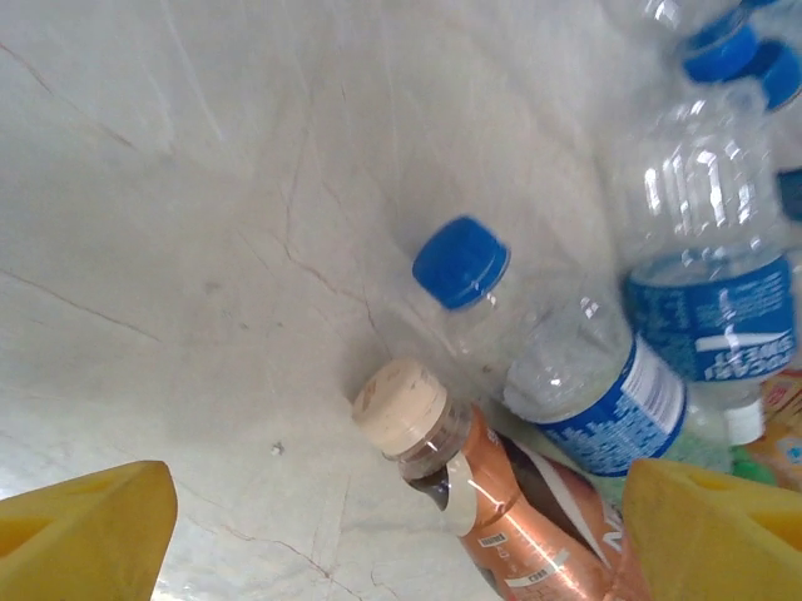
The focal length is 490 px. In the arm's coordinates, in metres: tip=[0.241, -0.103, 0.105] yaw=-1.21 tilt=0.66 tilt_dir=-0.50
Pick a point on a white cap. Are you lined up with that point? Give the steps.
White cap: pixel (399, 406)
Spot straight below the gripper: (266, 396)
Offset right in the image ≈ 0.034 m
Offset up in the image ≈ -0.001 m
Image right, in the arm's axes = (cos(yaw), sin(yaw)) = (cos(-1.21), sin(-1.21)) = (0.353, -0.936)
Image up, in the arm's axes = (-sin(yaw), cos(yaw)) = (0.936, 0.353)
Move = offset right · image right + offset up · image up = 0.034 · (0.353, -0.936) + (-0.001) · (0.936, 0.353) = (0.011, -0.032) m
Goal = tip + move = (0.241, -0.103) + (0.011, -0.032) = (0.252, -0.135) m
Distance to move = √(0.011² + (-0.032)²) = 0.034 m
Lined up (within 0.02 m)? 0.034 ≥ 0.02, so no
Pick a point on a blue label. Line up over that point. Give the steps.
Blue label: pixel (633, 425)
Spot straight below the gripper: (266, 396)
Offset right in the image ≈ 0.114 m
Offset up in the image ≈ -0.013 m
Image right, in the arm's axes = (cos(yaw), sin(yaw)) = (cos(-1.21), sin(-1.21)) = (0.353, -0.936)
Image up, in the arm's axes = (-sin(yaw), cos(yaw)) = (0.936, 0.353)
Move = offset right · image right + offset up · image up = 0.114 · (0.353, -0.936) + (-0.013) · (0.936, 0.353) = (0.028, -0.111) m
Goal = tip + move = (0.241, -0.103) + (0.028, -0.111) = (0.269, -0.214) m
Distance to move = √(0.028² + (-0.111)²) = 0.114 m
Lined up already (within 0.02 m)? 0.114 ≥ 0.02, so no
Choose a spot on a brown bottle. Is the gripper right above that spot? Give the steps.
Brown bottle: pixel (535, 529)
Spot straight below the gripper: (266, 396)
Offset right in the image ≈ 0.076 m
Offset up in the image ≈ -0.045 m
Image right, in the arm's axes = (cos(yaw), sin(yaw)) = (cos(-1.21), sin(-1.21)) = (0.353, -0.936)
Image up, in the arm's axes = (-sin(yaw), cos(yaw)) = (0.936, 0.353)
Move = offset right · image right + offset up · image up = 0.076 · (0.353, -0.936) + (-0.045) · (0.936, 0.353) = (-0.015, -0.087) m
Goal = tip + move = (0.241, -0.103) + (-0.015, -0.087) = (0.226, -0.190) m
Distance to move = √((-0.015)² + (-0.087)²) = 0.088 m
Lined up (within 0.02 m)? 0.088 ≥ 0.02, so no
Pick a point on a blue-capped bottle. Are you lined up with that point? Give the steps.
Blue-capped bottle: pixel (549, 344)
Spot straight below the gripper: (266, 396)
Offset right in the image ≈ 0.083 m
Offset up in the image ≈ 0.017 m
Image right, in the arm's axes = (cos(yaw), sin(yaw)) = (cos(-1.21), sin(-1.21)) = (0.353, -0.936)
Image up, in the arm's axes = (-sin(yaw), cos(yaw)) = (0.936, 0.353)
Move = offset right · image right + offset up · image up = 0.083 · (0.353, -0.936) + 0.017 · (0.936, 0.353) = (0.045, -0.072) m
Goal = tip + move = (0.241, -0.103) + (0.045, -0.072) = (0.286, -0.175) m
Distance to move = √(0.045² + (-0.072)²) = 0.085 m
Lined up (within 0.02 m)? 0.085 ≥ 0.02, so no
